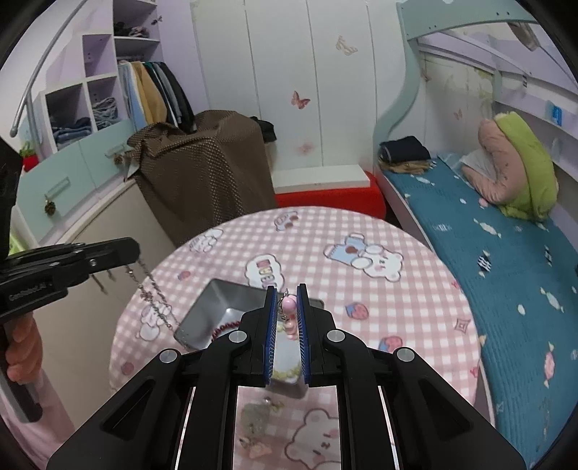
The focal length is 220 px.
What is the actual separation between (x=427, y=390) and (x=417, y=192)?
1.23m

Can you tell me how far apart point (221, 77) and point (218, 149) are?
87.1 centimetres

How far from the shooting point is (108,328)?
0.62m

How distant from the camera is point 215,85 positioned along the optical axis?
3.967ft

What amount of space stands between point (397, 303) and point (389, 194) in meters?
1.16

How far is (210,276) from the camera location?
0.37 metres

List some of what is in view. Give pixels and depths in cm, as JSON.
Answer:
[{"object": "pink charm", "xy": [289, 306], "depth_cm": 12.7}]

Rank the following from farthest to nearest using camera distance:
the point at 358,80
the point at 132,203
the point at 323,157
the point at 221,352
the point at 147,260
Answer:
the point at 323,157 > the point at 358,80 > the point at 147,260 > the point at 132,203 > the point at 221,352

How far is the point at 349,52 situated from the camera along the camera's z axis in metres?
1.02

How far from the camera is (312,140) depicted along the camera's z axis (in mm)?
1449

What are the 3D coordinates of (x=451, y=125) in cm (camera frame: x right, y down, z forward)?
(126.9, -87.5, 118.0)

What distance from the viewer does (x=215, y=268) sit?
0.39 meters

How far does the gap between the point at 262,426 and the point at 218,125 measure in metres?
1.07

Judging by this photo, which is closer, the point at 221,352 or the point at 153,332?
the point at 221,352

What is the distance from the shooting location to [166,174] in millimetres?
848

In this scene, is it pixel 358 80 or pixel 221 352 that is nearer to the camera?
pixel 221 352

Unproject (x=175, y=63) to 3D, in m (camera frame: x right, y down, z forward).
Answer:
(-0.737, -1.192, 1.017)

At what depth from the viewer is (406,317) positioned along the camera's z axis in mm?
253
